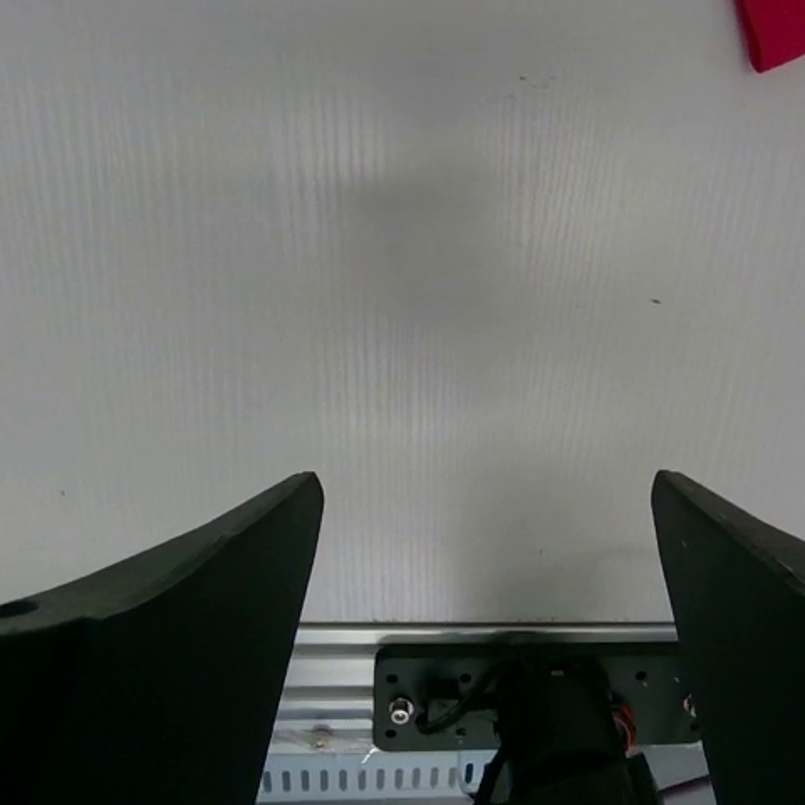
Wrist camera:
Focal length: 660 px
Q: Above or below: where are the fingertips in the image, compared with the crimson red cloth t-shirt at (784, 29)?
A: below
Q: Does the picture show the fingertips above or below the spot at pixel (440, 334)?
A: below
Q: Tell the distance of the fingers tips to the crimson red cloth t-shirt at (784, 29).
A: 23.1 cm
